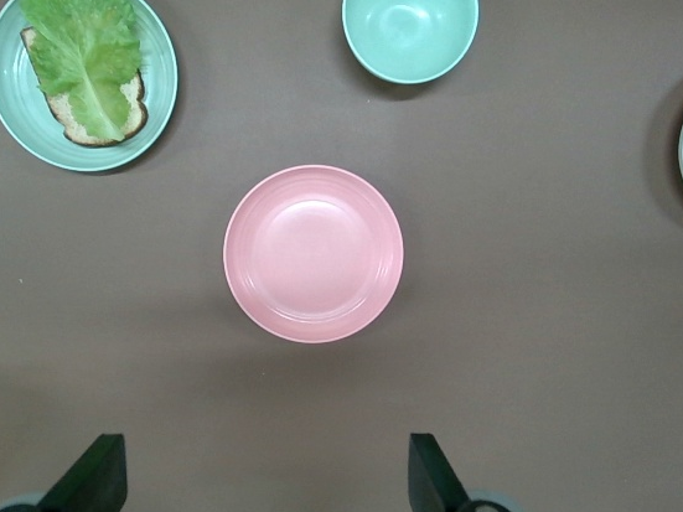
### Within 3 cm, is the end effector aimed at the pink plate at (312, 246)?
No

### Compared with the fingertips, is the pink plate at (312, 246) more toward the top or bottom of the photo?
Top

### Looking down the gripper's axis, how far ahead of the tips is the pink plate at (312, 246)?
39.4 cm

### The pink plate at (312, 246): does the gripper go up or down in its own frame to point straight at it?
Up

